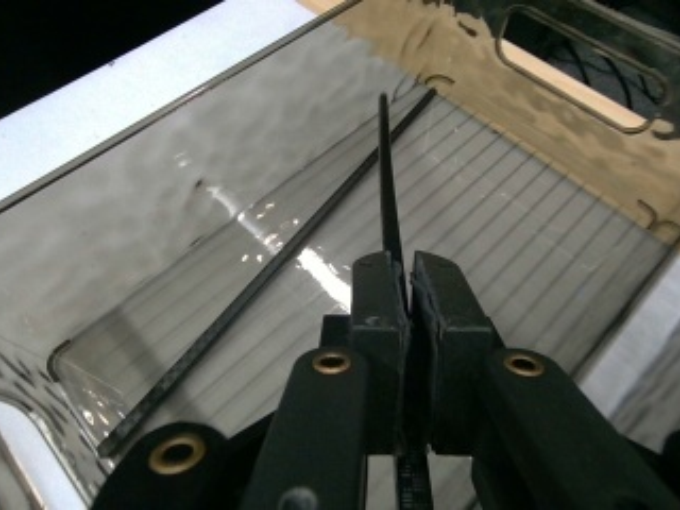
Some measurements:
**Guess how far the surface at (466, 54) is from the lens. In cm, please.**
I'd estimate 25.0 centimetres.

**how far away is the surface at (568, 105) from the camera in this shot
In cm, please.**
The depth is 22.7 centimetres.

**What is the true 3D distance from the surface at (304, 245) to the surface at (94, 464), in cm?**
It comes to 11.8 centimetres.

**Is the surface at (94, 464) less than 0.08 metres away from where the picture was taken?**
No

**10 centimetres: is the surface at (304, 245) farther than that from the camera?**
Yes

